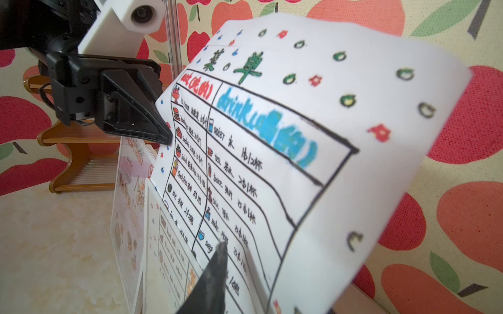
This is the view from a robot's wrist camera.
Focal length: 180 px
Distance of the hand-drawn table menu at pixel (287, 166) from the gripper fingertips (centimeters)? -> 5.1 centimeters
